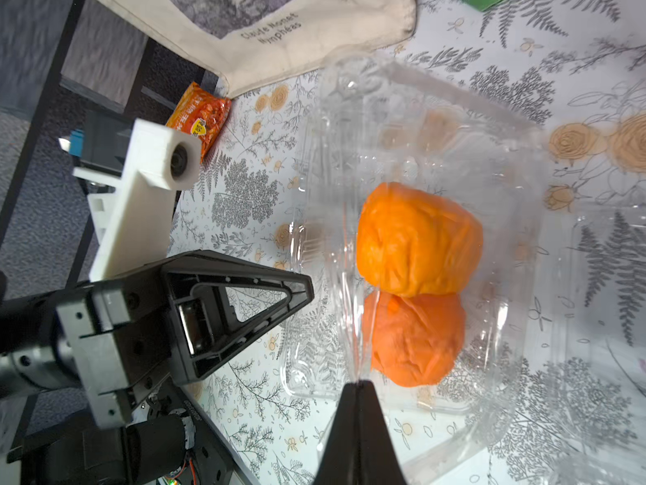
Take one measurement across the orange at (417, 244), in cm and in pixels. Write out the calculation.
Physical size ~ 6.0 cm
Edges: (401, 296), (433, 195)
Apparent size = sqrt((433 - 401)**2 + (296 - 195)**2) = 106 px
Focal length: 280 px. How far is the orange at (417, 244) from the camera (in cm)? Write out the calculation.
Depth = focal length * physical size / apparent size = 280 * 6.0 / 106 = 15.8 cm
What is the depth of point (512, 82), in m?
0.233
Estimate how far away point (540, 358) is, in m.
0.187
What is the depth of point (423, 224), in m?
0.157
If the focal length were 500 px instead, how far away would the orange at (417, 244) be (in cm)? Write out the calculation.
Depth = focal length * physical size / apparent size = 500 * 6.0 / 106 = 28.3 cm
